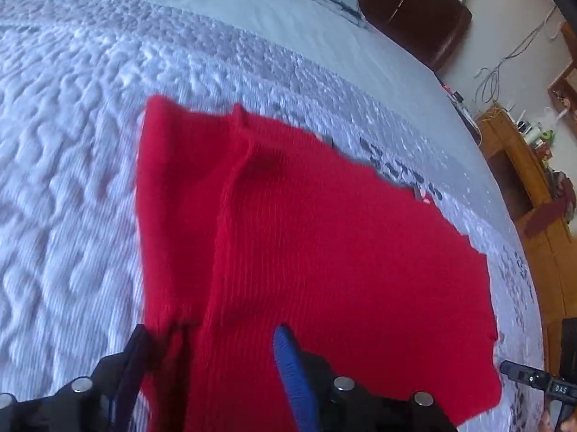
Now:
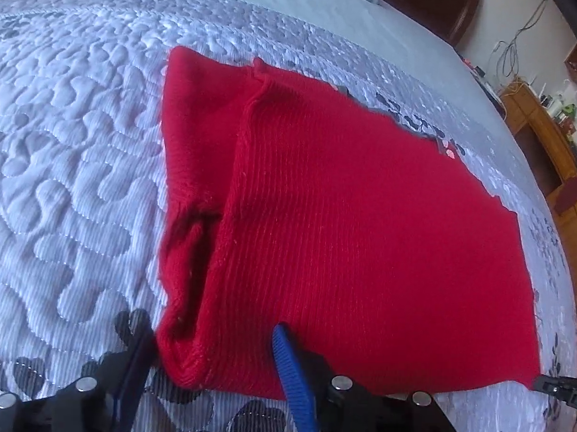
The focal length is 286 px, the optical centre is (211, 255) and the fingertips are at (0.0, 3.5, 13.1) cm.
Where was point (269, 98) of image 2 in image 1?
[252, 167]
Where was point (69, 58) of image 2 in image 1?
[38, 94]
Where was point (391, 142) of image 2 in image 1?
[371, 199]
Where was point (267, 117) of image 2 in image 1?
[249, 191]
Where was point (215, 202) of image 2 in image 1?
[194, 313]
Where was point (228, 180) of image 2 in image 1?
[208, 286]
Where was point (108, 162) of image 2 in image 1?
[79, 247]
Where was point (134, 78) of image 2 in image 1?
[107, 129]
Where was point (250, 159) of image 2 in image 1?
[231, 254]
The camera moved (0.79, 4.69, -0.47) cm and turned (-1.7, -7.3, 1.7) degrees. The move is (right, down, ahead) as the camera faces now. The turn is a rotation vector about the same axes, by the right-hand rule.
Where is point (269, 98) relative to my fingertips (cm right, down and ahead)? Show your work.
Match in image 1: (252, 167)
Lens distortion: too large to triangulate
Estimated depth ≈ 17.8 cm
Right of the camera ≈ 4.2 cm
Down from the camera ≈ -11.2 cm
From the fingertips = (right, down, depth) - fingertips = (4.2, -11.2, 17.8) - (0.0, 3.5, 13.1) = (4.2, -14.7, 4.7) cm
Between the fingers? no
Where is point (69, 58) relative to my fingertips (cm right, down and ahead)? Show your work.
Match in image 1: (38, 94)
Lens distortion: too large to triangulate
Estimated depth ≈ 18.2 cm
Right of the camera ≈ -12.4 cm
Down from the camera ≈ -17.4 cm
From the fingertips = (right, down, depth) - fingertips = (-12.4, -17.4, 18.2) - (0.0, 3.5, 13.1) = (-12.4, -20.9, 5.1) cm
Between the fingers? no
